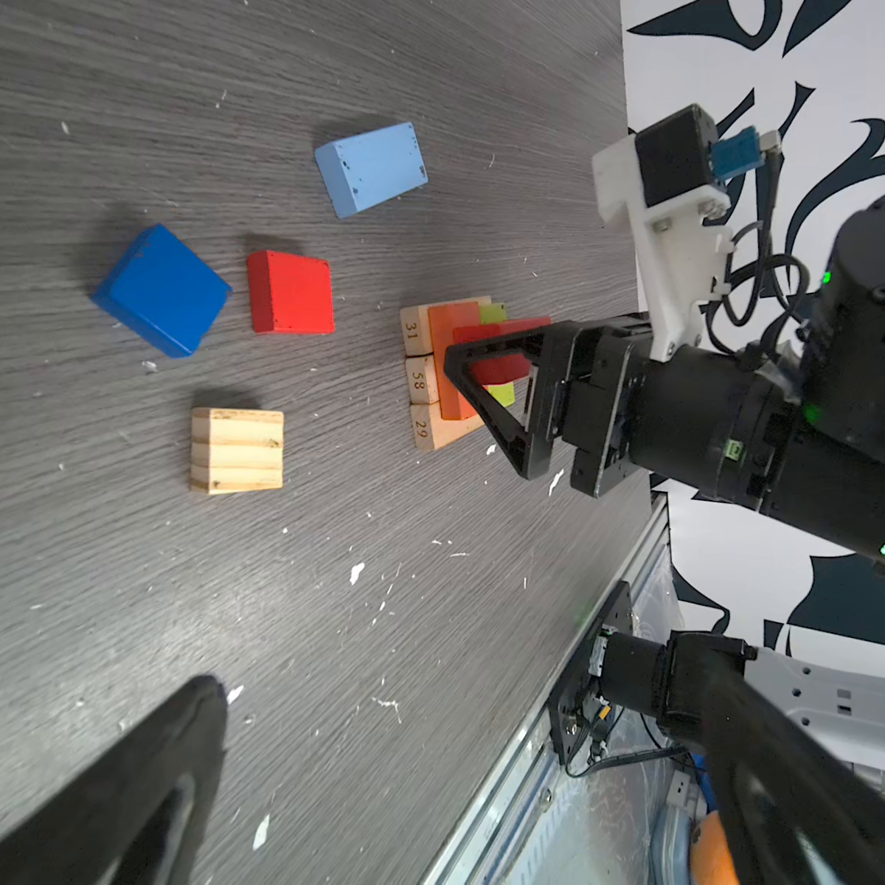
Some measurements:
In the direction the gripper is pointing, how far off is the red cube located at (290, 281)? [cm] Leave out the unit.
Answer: 14.2
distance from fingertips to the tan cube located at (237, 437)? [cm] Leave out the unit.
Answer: 12.9
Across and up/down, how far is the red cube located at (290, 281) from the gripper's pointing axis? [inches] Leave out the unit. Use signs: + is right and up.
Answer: [-2.6, 1.8]
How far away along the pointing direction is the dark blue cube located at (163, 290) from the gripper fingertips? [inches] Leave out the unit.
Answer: 4.0
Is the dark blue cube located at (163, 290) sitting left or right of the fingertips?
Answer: left
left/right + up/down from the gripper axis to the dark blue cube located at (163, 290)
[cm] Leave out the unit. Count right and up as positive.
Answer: [-9.5, 5.1]
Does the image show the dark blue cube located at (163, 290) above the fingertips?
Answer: yes
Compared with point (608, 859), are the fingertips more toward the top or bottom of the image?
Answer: top
